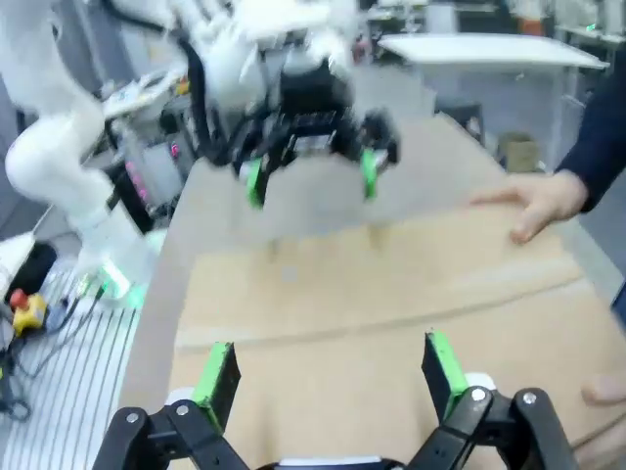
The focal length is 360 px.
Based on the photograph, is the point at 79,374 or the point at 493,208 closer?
the point at 493,208

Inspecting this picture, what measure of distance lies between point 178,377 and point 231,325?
60 millimetres

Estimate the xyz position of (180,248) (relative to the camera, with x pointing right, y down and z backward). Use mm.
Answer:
(-223, 4, -598)

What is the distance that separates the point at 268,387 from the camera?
0.765 feet

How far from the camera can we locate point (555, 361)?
19.9cm

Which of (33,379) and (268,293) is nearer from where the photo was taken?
(268,293)

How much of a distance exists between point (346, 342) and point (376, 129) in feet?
0.642

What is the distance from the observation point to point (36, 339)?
0.597 meters

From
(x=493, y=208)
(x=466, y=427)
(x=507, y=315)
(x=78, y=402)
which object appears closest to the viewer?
(x=466, y=427)

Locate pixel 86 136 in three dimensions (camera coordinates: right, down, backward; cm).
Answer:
(-40.8, -20.2, -54.9)

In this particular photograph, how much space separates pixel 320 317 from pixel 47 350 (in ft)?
2.101

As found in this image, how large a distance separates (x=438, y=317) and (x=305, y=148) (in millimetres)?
189

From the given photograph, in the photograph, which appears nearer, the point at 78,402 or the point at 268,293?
the point at 268,293

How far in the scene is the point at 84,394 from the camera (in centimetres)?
48.7

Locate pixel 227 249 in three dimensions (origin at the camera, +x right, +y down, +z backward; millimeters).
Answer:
(-127, 5, -554)

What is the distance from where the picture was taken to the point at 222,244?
0.573 meters

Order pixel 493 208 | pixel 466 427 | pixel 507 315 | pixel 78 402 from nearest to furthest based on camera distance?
pixel 466 427 → pixel 507 315 → pixel 493 208 → pixel 78 402

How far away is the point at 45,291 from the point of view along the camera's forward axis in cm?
71.9

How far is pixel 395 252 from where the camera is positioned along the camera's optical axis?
1.014 ft

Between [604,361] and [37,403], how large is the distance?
2.618 feet

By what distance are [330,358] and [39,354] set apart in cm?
66.9

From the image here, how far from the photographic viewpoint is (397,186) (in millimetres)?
556

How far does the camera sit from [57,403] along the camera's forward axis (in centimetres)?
47.4
